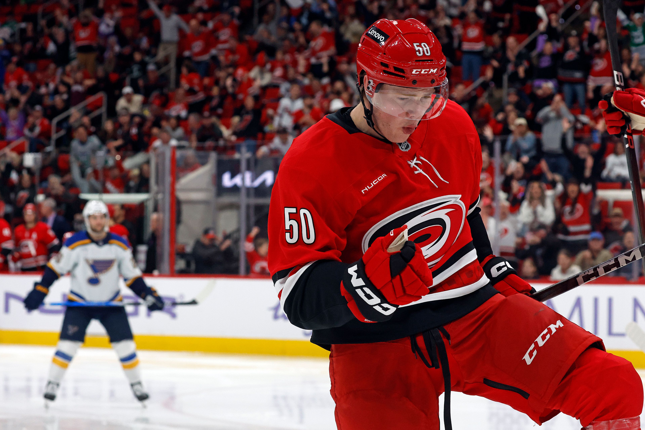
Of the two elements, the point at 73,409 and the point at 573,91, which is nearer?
the point at 73,409

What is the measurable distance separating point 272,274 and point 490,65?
15.3 metres

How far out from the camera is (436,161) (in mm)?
3959

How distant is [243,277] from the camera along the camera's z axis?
14687 mm

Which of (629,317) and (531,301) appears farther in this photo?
(629,317)

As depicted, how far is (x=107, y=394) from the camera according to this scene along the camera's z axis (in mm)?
11406

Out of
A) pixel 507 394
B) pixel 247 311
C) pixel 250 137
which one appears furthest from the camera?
pixel 250 137

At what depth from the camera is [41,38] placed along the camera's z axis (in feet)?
85.3

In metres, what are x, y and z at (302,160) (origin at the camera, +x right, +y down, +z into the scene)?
(-0.04, -0.12, 3.70)

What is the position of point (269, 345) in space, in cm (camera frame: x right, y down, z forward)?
(-49, 119, 1474)

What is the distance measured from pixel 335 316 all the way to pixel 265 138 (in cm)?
1475

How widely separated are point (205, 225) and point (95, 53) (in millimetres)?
11358

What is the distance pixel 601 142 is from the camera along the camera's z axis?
12062 millimetres

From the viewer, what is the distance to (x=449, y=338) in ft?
12.8

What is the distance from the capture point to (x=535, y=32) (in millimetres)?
18828

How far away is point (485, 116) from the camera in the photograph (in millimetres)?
17516

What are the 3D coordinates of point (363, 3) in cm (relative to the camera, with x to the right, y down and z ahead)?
(55, -279, 2133)

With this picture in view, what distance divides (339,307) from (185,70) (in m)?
19.3

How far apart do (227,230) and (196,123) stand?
540 centimetres

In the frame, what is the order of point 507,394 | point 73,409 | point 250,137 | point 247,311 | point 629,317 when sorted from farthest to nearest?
point 250,137 → point 247,311 → point 629,317 → point 73,409 → point 507,394

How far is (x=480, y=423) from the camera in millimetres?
9031

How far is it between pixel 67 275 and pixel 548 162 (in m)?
5.75

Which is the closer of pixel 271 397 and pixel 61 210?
pixel 271 397
